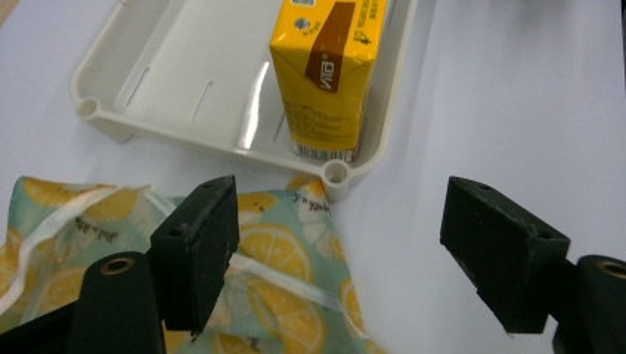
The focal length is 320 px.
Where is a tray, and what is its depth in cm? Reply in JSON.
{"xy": [174, 77], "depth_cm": 24.8}
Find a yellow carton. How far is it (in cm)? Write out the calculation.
Location: (327, 31)
Edge pixels: (275, 64), (368, 82)
Size in pixels = sqrt((368 - 275)**2 + (82 - 64)**2) = 95 px
Real size ~ 3.8 cm
Depth = focal length * real size / size in pixels = 320 * 3.8 / 95 = 12.8 cm
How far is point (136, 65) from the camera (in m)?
0.251
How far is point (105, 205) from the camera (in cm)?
16.3
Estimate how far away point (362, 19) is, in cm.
12.1
